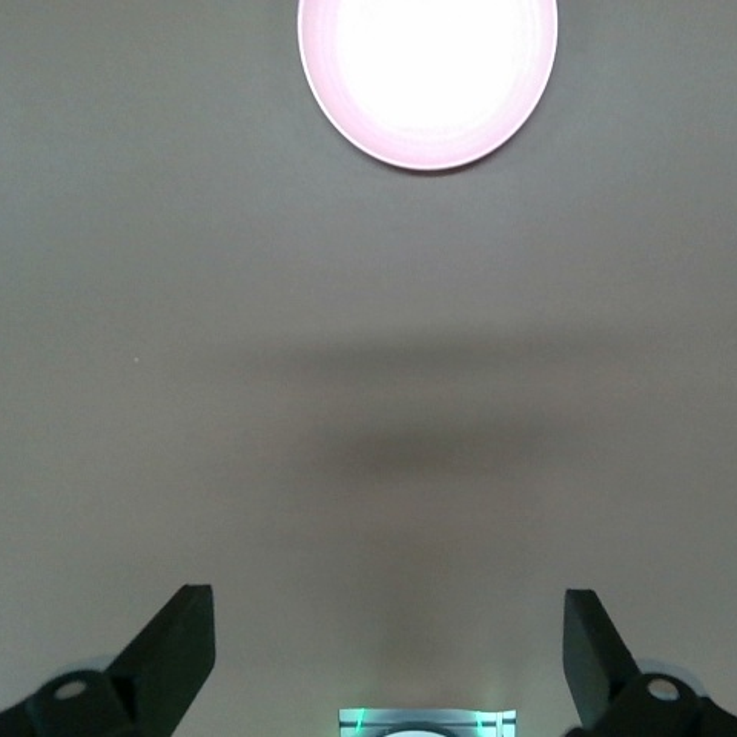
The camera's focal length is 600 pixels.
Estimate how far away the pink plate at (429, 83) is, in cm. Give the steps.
Physical size ~ 18.5 cm
Edge pixels: (310, 85), (545, 85)
Size in the image = 545 - 310 = 235 px
Distance = focal length * physical size / size in the image = 600 * 18.5 / 235 = 47.2 cm
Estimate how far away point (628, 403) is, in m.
0.545
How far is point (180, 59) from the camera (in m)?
0.479
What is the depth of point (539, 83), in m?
0.463
